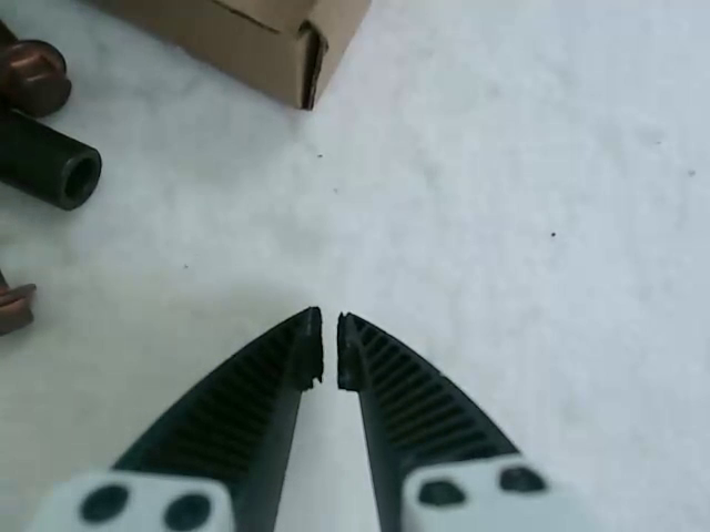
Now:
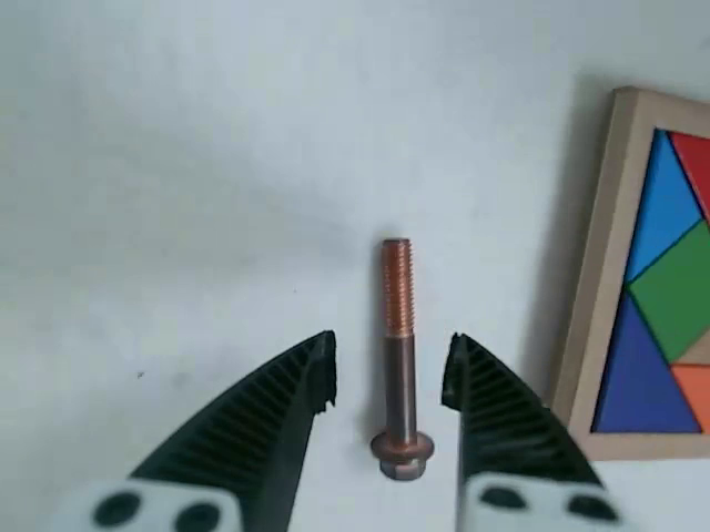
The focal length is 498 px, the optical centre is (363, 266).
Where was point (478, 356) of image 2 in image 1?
on the gripper
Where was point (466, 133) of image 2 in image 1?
out of view
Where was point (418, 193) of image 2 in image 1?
out of view
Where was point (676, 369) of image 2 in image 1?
out of view
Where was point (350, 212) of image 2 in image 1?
out of view
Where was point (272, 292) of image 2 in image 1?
out of view
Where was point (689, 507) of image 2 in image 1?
out of view
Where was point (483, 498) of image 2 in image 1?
on the gripper
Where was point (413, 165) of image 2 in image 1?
out of view
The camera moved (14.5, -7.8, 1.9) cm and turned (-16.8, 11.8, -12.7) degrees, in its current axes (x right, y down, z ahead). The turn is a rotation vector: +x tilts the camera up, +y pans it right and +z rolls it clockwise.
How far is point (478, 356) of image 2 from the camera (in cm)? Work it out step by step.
In image 1: it moves with the camera, so can't triangulate
Estimated depth ~ 11.5 cm
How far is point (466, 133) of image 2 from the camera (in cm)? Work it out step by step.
In image 1: out of view, so can't triangulate
Estimated depth ~ 16.9 cm
